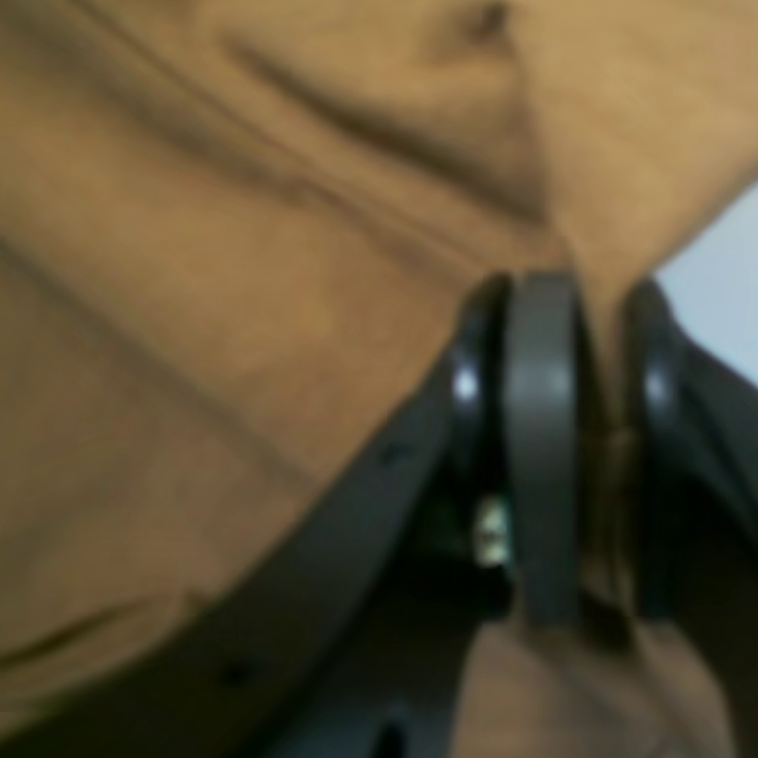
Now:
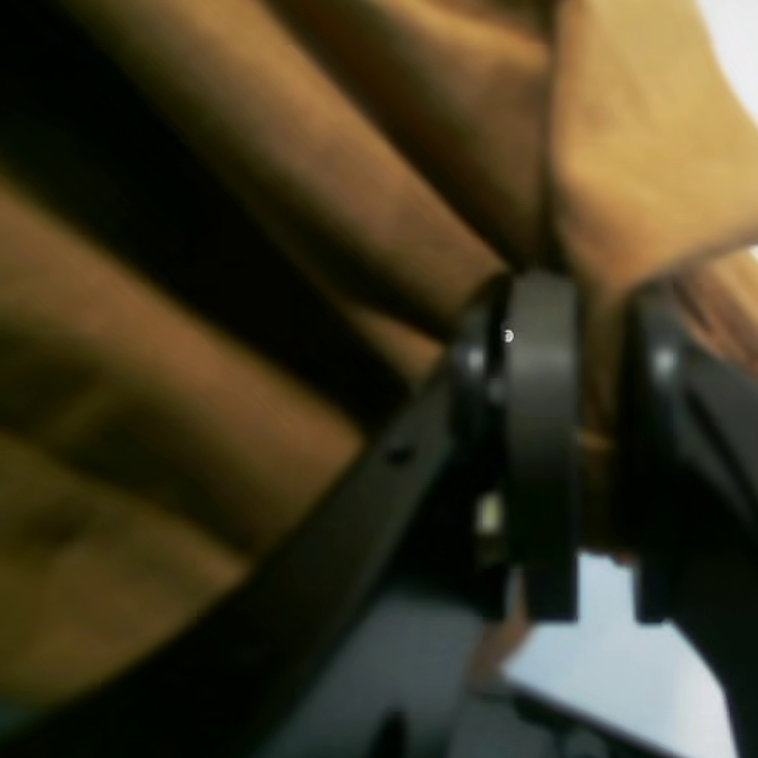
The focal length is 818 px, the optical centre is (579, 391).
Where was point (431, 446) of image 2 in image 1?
on the gripper
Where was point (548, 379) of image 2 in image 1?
moved
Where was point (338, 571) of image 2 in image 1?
on the gripper
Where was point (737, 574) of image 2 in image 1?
on the gripper
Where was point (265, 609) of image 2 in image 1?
on the gripper
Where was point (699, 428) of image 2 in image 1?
on the gripper
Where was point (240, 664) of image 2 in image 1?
on the gripper
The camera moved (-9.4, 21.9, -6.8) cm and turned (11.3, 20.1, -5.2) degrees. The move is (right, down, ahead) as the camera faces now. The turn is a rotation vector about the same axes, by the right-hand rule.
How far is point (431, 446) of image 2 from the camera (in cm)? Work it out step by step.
Match in image 1: it moves with the camera, so can't triangulate
Depth: about 8.6 cm
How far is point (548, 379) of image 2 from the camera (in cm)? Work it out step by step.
Match in image 1: it moved, so can't triangulate
Depth: about 9.2 cm
